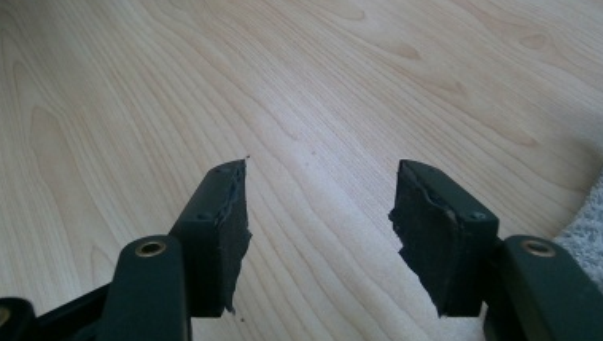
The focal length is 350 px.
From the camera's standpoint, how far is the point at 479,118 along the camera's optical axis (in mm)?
193

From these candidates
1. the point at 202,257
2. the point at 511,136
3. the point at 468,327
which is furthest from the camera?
the point at 511,136

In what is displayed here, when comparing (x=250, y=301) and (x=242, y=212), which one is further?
(x=250, y=301)

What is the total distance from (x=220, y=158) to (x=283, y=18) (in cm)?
11.8

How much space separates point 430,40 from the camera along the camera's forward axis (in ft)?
0.729

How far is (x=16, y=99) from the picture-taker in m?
0.248

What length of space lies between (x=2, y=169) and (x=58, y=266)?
9.0 cm

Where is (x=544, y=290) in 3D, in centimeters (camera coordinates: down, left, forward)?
(1.9, -3.9, 5.7)

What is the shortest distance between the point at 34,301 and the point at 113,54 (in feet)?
0.572

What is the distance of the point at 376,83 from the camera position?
8.38 inches

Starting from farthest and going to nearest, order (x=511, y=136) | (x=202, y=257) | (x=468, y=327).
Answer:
1. (x=511, y=136)
2. (x=468, y=327)
3. (x=202, y=257)

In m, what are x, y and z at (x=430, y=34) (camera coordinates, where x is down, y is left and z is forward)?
(-0.088, -0.083, 0.225)

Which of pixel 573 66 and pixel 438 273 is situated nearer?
pixel 438 273

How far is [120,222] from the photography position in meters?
0.193

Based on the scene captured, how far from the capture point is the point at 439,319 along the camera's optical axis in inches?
6.02

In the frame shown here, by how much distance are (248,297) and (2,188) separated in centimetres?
17.9

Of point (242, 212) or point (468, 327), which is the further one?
point (468, 327)

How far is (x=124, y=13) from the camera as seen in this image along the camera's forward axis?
0.275 m

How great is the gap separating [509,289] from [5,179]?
10.91 inches

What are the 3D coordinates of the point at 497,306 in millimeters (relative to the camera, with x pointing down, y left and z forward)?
(27, -38, 68)

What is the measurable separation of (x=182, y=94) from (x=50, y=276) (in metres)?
0.131

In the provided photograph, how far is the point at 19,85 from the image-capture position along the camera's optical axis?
25.5 cm

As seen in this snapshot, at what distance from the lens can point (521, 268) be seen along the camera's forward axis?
6.1 cm
